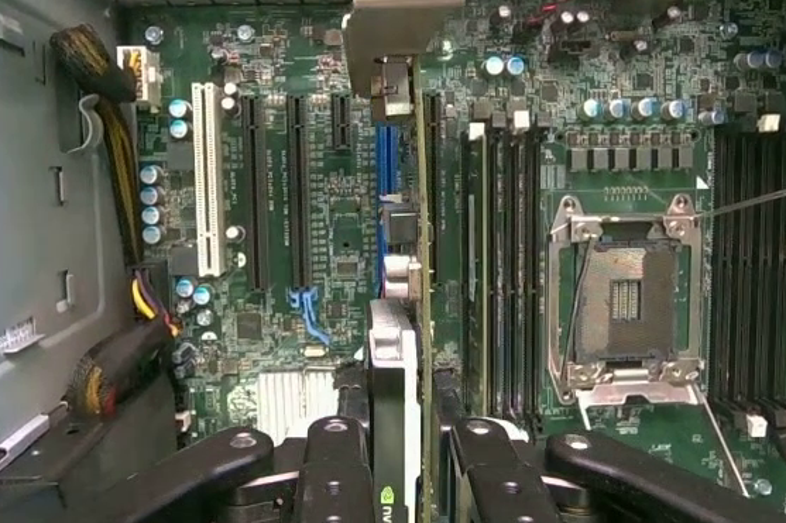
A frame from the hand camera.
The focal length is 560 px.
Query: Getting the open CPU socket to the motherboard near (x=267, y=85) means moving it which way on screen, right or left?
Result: left
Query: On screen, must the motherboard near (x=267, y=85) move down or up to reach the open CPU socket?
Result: down
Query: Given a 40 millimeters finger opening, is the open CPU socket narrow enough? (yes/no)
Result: no
